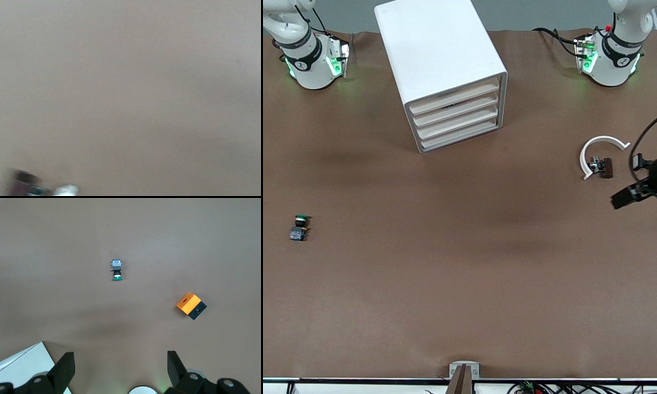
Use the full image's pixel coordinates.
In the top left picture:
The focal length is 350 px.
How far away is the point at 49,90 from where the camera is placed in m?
0.503

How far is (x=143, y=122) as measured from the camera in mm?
517

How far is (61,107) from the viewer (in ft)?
1.671

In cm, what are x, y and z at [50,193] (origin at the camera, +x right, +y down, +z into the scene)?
(-12.0, 14.5, 54.1)

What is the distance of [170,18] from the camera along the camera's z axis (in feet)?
1.578

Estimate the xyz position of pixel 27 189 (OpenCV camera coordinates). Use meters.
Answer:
(-0.147, 0.132, 0.514)

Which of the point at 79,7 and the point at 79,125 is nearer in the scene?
the point at 79,7

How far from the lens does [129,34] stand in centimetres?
48.6

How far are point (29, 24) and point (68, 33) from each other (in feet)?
0.174

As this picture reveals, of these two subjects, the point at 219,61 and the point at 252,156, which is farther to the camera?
the point at 252,156

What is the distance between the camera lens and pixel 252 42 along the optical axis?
1.611ft

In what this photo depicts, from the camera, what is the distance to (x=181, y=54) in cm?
49.4

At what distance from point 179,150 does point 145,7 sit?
0.216 metres

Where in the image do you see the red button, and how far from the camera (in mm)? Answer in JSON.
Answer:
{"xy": [23, 181], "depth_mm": 510}

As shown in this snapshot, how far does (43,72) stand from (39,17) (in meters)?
0.076

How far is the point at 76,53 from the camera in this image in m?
0.491

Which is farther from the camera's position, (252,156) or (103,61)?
(252,156)

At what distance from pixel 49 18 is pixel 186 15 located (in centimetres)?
18.7
